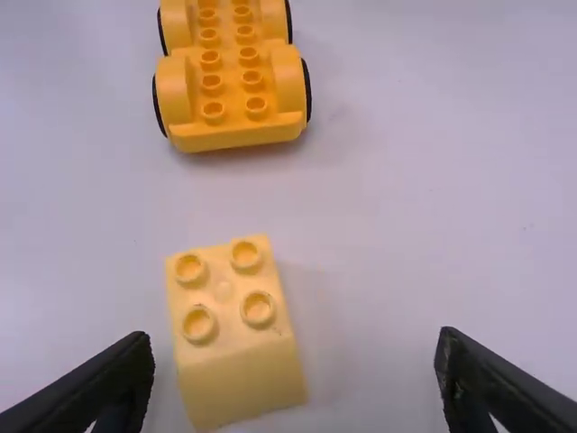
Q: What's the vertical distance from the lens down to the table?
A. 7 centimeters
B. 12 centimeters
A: B.
